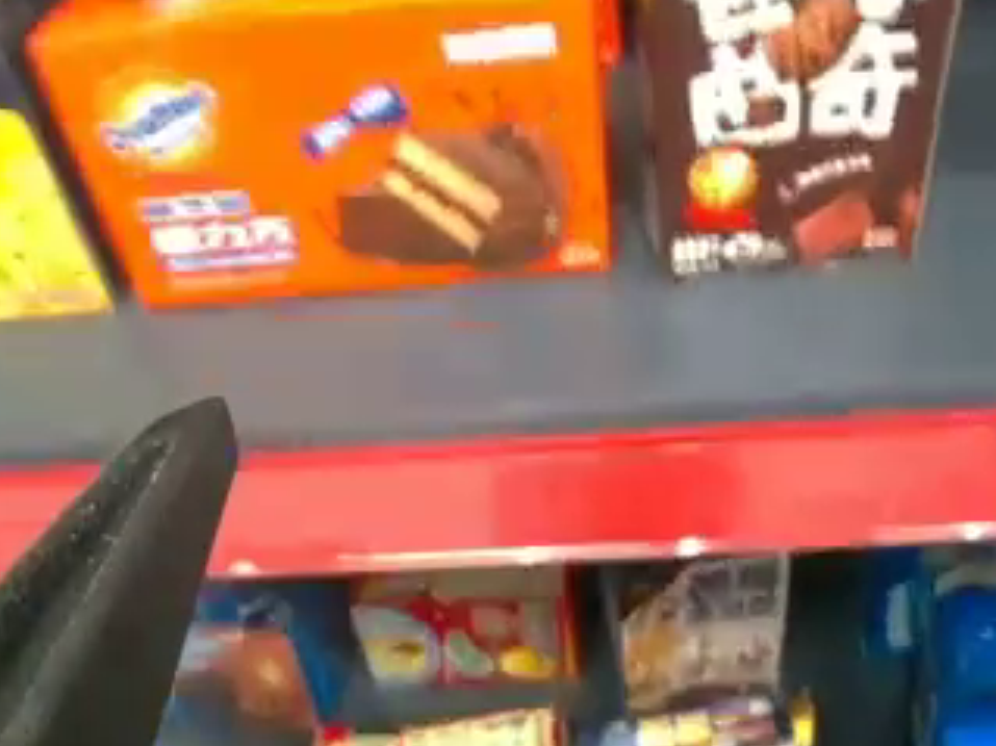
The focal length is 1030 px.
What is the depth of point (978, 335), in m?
0.325
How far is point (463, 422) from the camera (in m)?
0.315
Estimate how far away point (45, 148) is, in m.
0.329
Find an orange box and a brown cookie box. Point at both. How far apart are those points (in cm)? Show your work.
Orange box: at (338, 126), depth ≈ 32.2 cm
Brown cookie box: at (803, 10), depth ≈ 29.2 cm
Offset in the image plane ≈ 14.1 cm
Depth offset = 32.2 - 29.2 = 3.0 cm
Total distance = √(offset in the image plane² + depth offset²) = √(14.1² + 3.0²) = 14.4 cm
